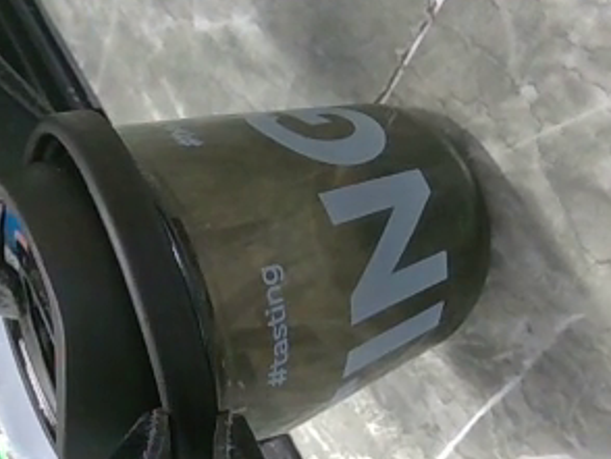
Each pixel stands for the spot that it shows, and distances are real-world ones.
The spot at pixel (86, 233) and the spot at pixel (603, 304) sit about 11.3 cm from each other.
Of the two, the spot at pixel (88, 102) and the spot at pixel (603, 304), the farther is the spot at pixel (88, 102).
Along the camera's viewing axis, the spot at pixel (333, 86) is 24.4 cm out.
